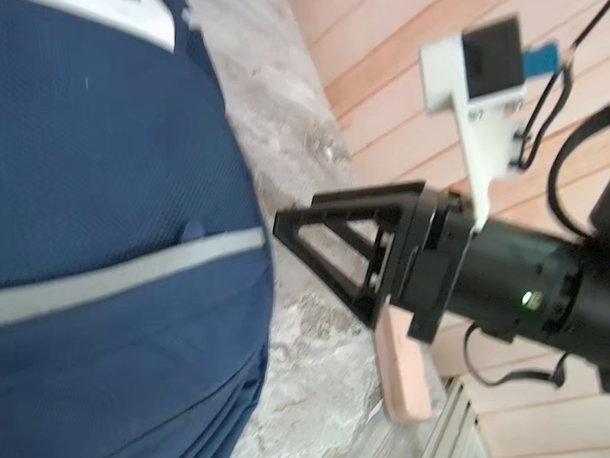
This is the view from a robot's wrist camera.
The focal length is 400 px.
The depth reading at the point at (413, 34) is 65.4 cm.
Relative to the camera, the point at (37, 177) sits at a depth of 13.0 cm.
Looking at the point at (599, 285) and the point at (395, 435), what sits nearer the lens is the point at (599, 285).
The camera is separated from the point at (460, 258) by 18.4 cm.
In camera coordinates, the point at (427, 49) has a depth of 19.6 cm.
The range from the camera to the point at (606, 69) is 54.6 cm.
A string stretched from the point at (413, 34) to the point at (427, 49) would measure 51.1 cm.
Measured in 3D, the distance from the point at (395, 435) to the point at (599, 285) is 31.7 cm.
